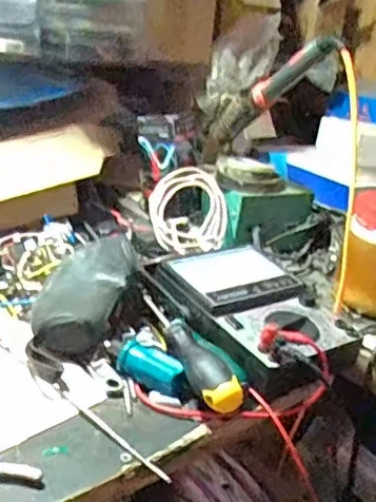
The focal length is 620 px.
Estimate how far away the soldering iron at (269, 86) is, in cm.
63.8
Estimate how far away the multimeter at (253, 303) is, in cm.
54.0
